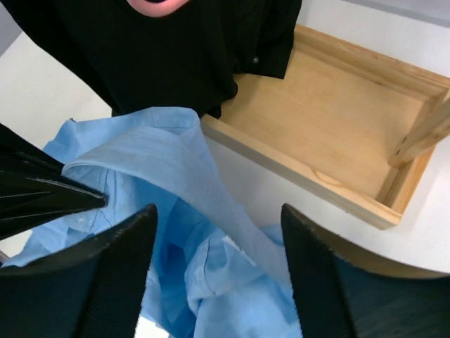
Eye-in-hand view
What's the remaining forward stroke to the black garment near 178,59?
20.6 cm
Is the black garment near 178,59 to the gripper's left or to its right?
left
